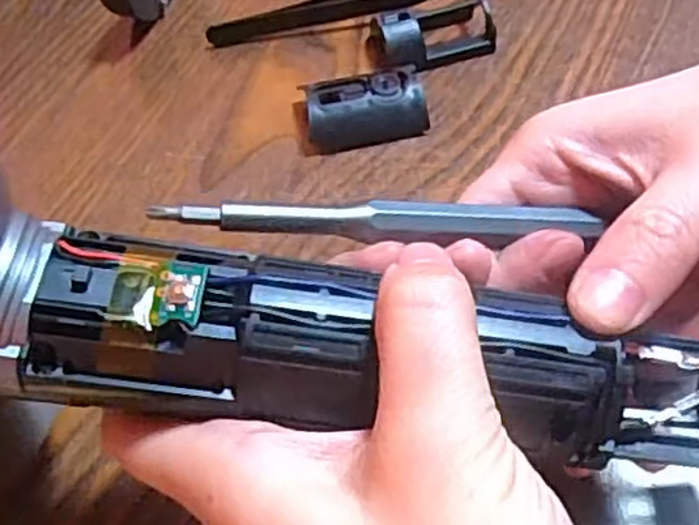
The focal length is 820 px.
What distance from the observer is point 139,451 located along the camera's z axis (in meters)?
0.162

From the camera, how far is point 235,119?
309 millimetres

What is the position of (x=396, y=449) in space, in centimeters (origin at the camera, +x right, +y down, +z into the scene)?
(0.8, 3.0, 13.3)

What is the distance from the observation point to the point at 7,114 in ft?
1.059

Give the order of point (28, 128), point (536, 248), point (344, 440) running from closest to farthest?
point (344, 440) → point (536, 248) → point (28, 128)

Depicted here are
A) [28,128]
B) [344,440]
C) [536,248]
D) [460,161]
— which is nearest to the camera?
[344,440]

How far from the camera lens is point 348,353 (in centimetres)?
15.5

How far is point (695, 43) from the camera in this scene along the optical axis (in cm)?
31.5

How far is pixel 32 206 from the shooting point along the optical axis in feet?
0.958

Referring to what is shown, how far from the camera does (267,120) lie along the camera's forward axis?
1.008 ft

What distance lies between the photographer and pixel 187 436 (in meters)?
0.158

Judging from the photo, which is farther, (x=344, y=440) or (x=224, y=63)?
(x=224, y=63)

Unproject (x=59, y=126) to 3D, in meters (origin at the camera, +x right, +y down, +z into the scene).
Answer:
(-0.111, -0.053, 0.316)

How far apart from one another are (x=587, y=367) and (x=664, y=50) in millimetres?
202

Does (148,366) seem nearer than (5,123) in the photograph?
Yes

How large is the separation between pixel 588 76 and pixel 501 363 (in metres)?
0.187

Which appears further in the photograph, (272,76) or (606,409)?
(272,76)

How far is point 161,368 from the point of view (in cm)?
15.7

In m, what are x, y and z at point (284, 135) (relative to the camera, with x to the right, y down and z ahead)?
(-0.024, -0.047, 0.303)

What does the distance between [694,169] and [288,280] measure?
9.1cm

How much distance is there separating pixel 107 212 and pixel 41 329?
0.453ft

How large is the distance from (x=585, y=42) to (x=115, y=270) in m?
0.231

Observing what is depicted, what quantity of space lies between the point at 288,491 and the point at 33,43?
277 millimetres
